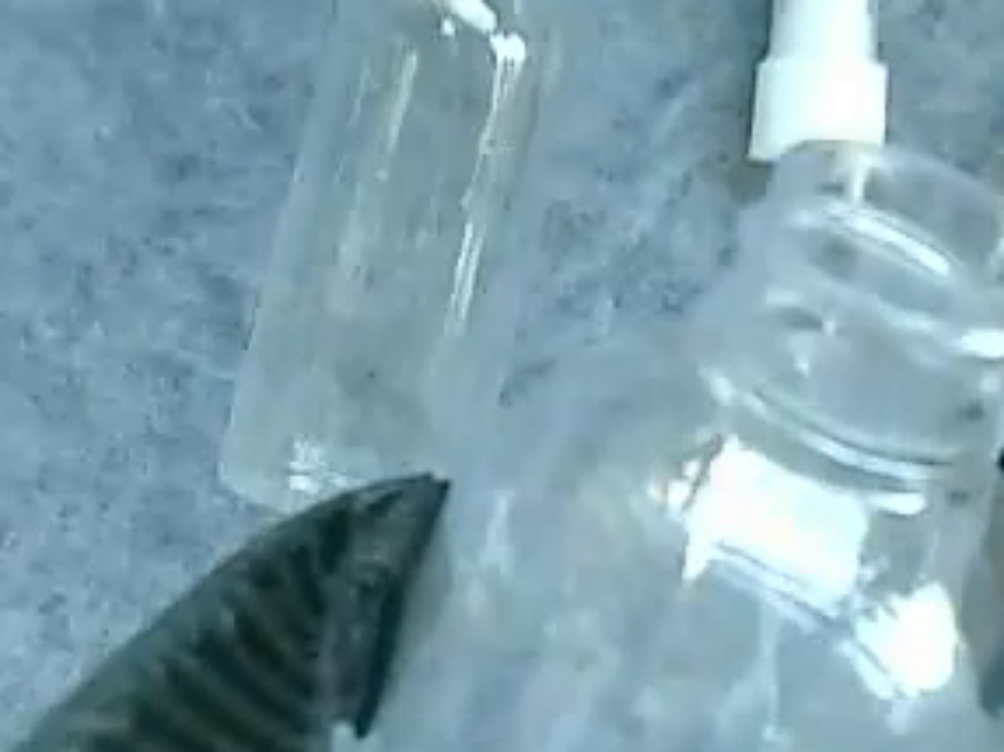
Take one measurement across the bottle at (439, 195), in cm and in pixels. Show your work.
True span: about 4.0 cm
Endpoints: (301, 158), (520, 217)
Apparent span = sqrt((520 - 301)^2 + (217 - 158)^2) = 227 px
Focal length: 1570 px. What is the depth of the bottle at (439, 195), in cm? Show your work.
Distance from the camera = focal length * true span / apparent span = 1570 * 4.0 / 227 = 27.7 cm
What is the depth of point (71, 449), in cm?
28.0
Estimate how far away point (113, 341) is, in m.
0.280
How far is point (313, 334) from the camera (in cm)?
28.0
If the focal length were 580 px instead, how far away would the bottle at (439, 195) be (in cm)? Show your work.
Distance from the camera = focal length * true span / apparent span = 580 * 4.0 / 227 = 10.2 cm
